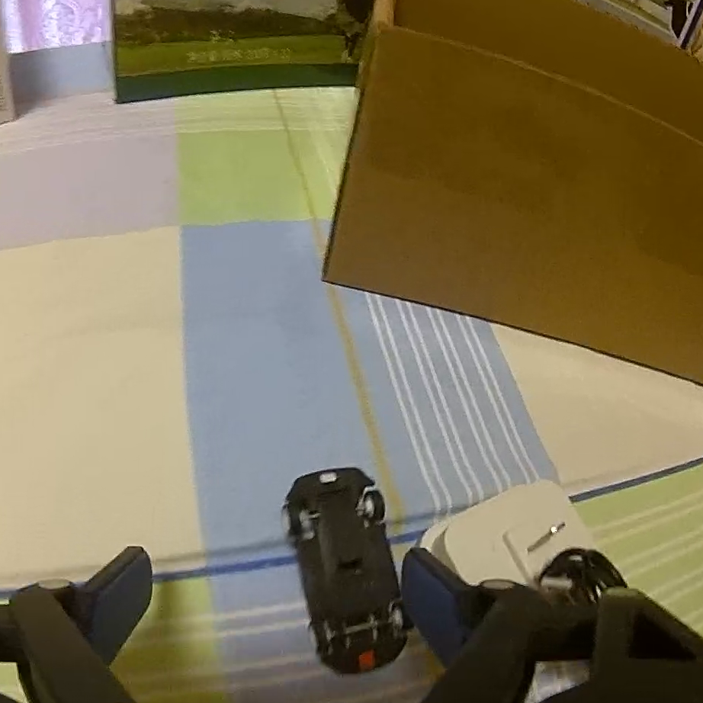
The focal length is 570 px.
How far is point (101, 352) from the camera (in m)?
0.22
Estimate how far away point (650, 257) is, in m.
0.20
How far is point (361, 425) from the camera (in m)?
0.22
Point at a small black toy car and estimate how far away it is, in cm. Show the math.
Pixel: (332, 508)
Edge pixels: (325, 469), (366, 671)
Size in the image = √((366 - 325)² + (671 - 469)²) = 206 px
Actual size ≈ 6.6 cm
Distance from the camera = focal length × actual size / size in the image = 570 × 6.6 / 206 = 18.3 cm
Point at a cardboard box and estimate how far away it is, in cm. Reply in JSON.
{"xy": [548, 171], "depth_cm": 18.1}
